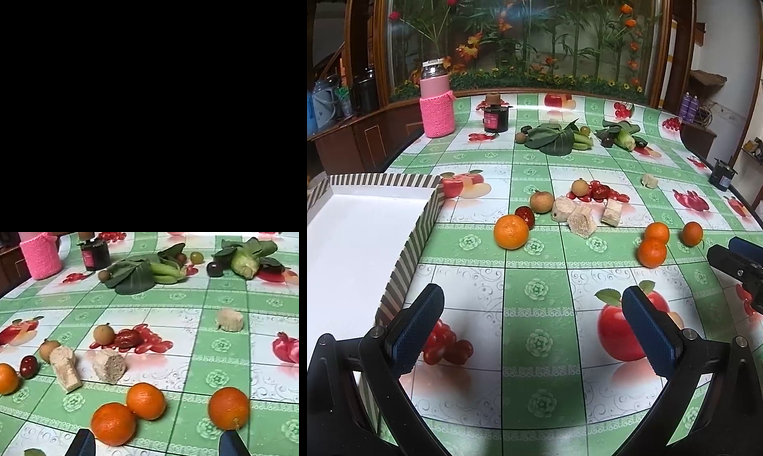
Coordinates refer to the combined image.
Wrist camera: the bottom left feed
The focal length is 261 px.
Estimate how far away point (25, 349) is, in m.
0.318
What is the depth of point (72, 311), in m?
0.376
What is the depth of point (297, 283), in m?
0.356
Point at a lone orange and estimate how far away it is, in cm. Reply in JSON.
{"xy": [228, 407], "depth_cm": 17.3}
